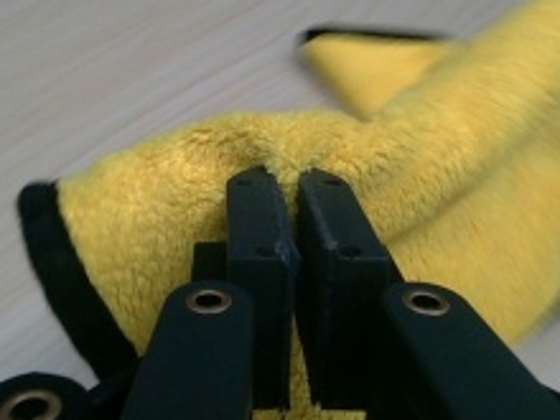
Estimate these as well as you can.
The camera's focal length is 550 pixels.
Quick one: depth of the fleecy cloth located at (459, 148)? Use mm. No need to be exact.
155 mm
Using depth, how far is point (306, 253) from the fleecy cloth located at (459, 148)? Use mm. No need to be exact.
81 mm
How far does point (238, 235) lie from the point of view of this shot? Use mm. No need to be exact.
85 mm
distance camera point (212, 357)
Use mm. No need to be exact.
61 mm
